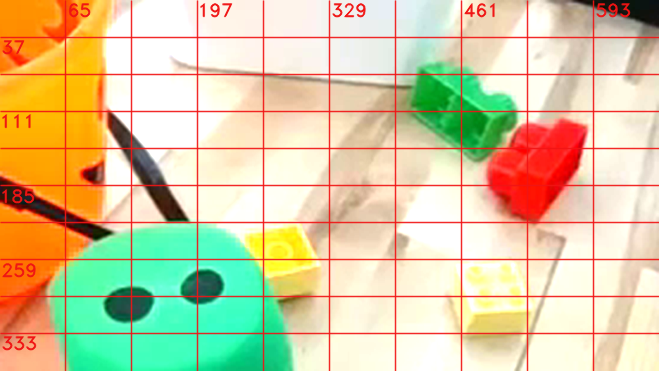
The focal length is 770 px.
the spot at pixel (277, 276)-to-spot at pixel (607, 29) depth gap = 26 cm
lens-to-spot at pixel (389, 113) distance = 51 cm
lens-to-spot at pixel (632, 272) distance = 43 cm
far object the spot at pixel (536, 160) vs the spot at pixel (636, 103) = the spot at pixel (636, 103)
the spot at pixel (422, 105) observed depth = 51 cm
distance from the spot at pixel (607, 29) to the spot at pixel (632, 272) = 27 cm
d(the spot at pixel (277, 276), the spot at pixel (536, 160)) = 17 cm
